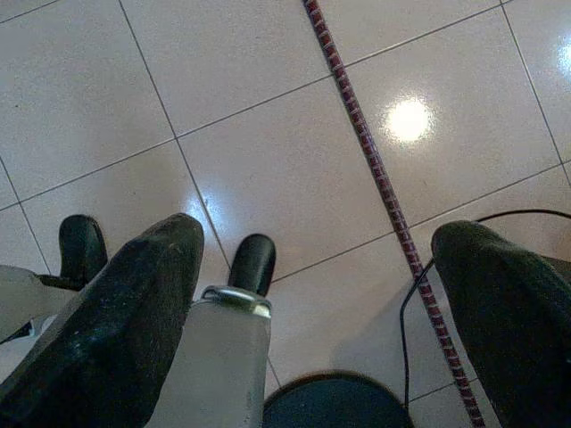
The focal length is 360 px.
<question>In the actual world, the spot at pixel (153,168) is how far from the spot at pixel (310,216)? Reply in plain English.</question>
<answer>Going straight from the spot at pixel (153,168) to the spot at pixel (310,216) covers 11.4 inches.</answer>
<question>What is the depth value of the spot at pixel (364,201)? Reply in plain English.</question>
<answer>The depth of the spot at pixel (364,201) is 25.0 inches.</answer>
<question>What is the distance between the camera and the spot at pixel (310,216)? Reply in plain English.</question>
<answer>In camera coordinates, the spot at pixel (310,216) has a depth of 25.1 inches.</answer>
